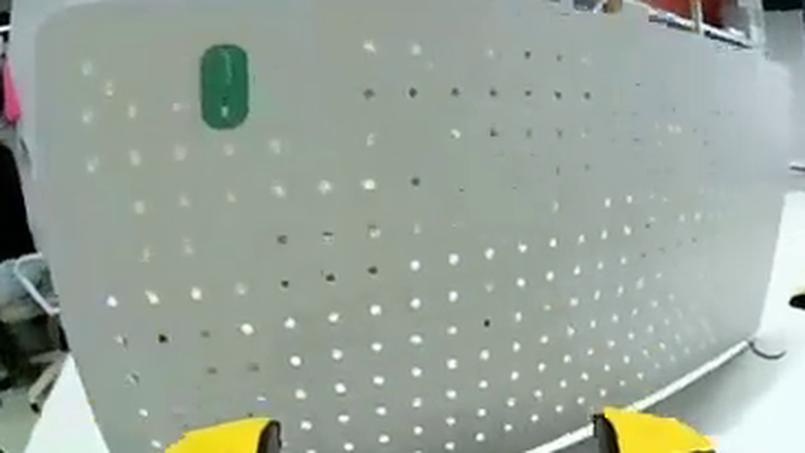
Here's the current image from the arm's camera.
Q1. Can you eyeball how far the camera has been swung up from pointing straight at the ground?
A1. about 75°

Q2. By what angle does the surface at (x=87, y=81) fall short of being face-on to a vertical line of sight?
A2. about 90°

